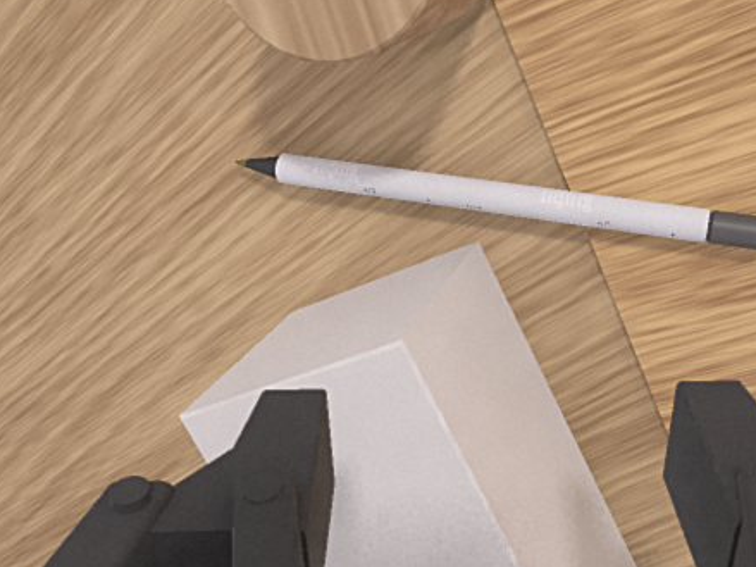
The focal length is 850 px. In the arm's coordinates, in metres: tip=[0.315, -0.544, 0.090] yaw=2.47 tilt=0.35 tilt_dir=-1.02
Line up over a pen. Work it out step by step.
Pen: pixel (520, 200)
Spot straight below the gripper: (591, 226)
Gap right in the image ~ -0.017 m
Gap up in the image ~ 0.006 m
Image right, in the arm's axes = (cos(yaw), sin(yaw)) = (cos(2.47), sin(2.47)) = (-0.783, 0.622)
Image up, in the arm's axes = (-sin(yaw), cos(yaw)) = (-0.622, -0.783)
Move = gap right * image right + gap up * image up = -0.017 * (-0.783, 0.622) + 0.006 * (-0.622, -0.783) = (0.010, -0.015) m
New position = tip + move = (0.315, -0.544) + (0.010, -0.015) = (0.325, -0.559) m
Length of the move = sqrt(0.010**2 + (-0.015)**2) = 0.018 m
Lined up already (within 0.02 m)? 0.018 < 0.02, so yes
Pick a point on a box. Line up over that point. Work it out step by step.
Box: pixel (441, 478)
Spot straight below the gripper: (591, 226)
Gap right in the image ~ -0.022 m
Gap up in the image ~ -0.040 m
Image right, in the arm's axes = (cos(yaw), sin(yaw)) = (cos(2.47), sin(2.47)) = (-0.783, 0.622)
Image up, in the arm's axes = (-sin(yaw), cos(yaw)) = (-0.622, -0.783)
Move = gap right * image right + gap up * image up = -0.022 * (-0.783, 0.622) + (-0.040) * (-0.622, -0.783) = (0.042, 0.018) m
New position = tip + move = (0.315, -0.544) + (0.042, 0.018) = (0.357, -0.526) m
Length of the move = sqrt(0.042**2 + 0.018**2) = 0.046 m
Lined up already (within 0.02 m)? 0.046 >= 0.02, so no
